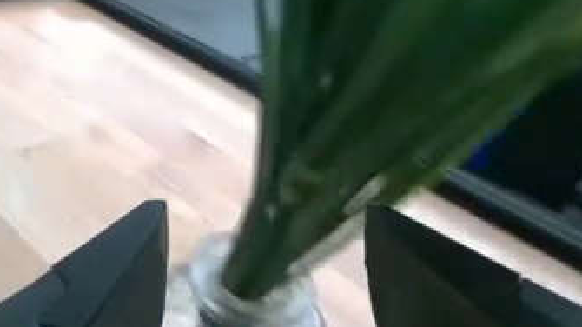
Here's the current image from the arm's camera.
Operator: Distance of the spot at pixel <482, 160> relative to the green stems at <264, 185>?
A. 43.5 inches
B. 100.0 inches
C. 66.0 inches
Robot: B
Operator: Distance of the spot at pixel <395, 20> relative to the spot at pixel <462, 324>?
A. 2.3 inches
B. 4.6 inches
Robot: A
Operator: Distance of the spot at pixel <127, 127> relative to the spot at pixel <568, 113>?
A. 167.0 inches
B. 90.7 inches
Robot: B
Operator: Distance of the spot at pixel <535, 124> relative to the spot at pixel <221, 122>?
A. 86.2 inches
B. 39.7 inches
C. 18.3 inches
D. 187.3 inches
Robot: A
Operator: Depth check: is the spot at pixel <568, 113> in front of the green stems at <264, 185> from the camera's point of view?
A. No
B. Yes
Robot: A
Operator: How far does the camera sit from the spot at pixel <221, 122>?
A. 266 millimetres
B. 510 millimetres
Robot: B
